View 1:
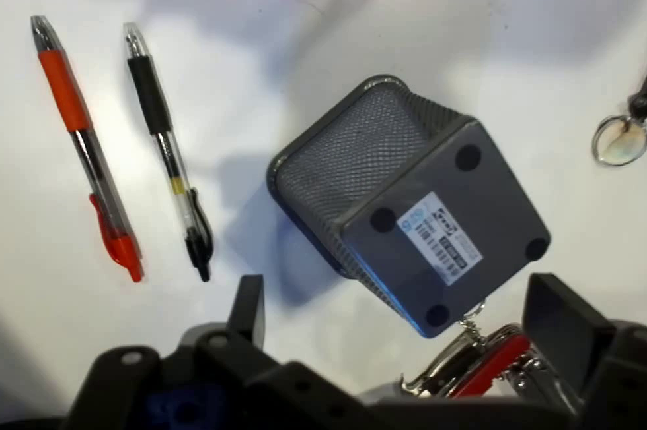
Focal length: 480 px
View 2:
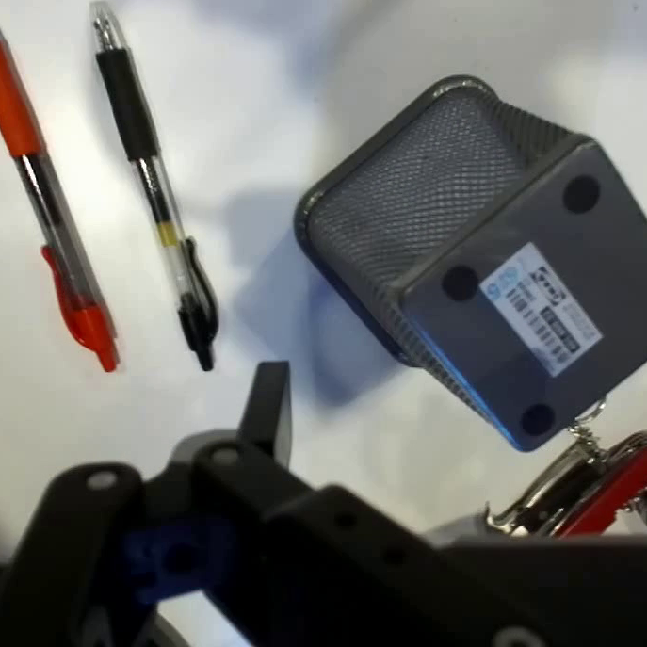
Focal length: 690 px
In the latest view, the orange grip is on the left.
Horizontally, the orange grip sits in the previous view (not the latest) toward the left.
